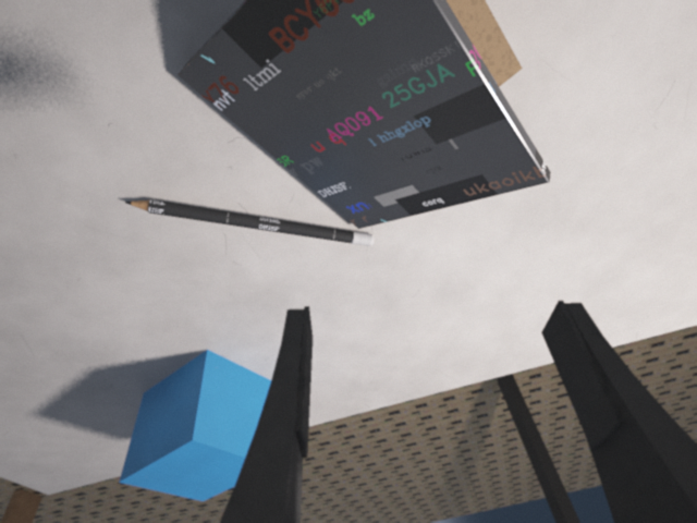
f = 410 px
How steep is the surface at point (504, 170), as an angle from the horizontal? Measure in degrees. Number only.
31
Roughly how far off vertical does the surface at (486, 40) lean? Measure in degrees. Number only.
90
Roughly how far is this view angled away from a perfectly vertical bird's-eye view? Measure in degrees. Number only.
43
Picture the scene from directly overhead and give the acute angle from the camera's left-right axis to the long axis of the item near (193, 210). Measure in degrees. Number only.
16
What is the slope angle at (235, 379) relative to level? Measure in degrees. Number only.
90
